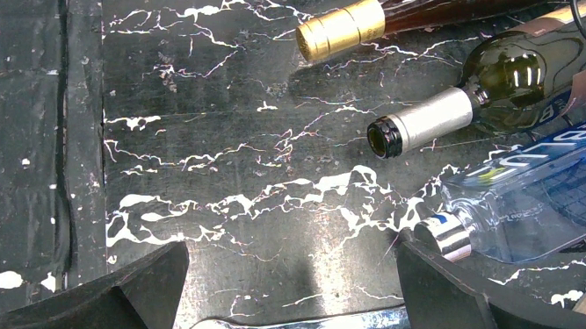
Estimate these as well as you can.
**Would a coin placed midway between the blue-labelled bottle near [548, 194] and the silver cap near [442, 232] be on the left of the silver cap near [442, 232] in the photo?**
no

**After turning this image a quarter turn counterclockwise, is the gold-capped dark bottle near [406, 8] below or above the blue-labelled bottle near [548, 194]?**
below

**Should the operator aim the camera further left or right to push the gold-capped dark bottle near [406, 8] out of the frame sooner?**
left

